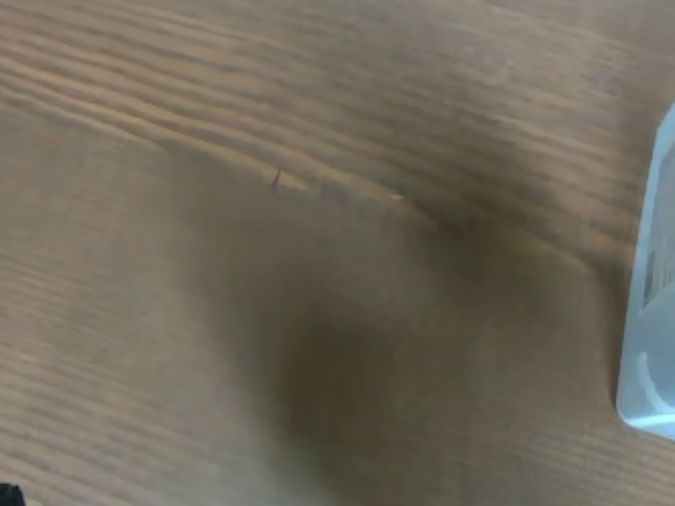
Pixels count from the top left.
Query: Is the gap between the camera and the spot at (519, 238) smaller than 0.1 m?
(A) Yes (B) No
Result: B
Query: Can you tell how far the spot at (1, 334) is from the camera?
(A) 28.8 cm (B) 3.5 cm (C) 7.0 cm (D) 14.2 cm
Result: A
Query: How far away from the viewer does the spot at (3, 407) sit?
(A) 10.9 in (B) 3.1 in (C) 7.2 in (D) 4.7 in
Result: A
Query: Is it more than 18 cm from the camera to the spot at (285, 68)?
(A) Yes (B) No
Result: A
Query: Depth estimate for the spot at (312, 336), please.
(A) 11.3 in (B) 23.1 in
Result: A
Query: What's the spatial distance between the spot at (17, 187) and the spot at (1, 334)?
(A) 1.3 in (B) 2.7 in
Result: B
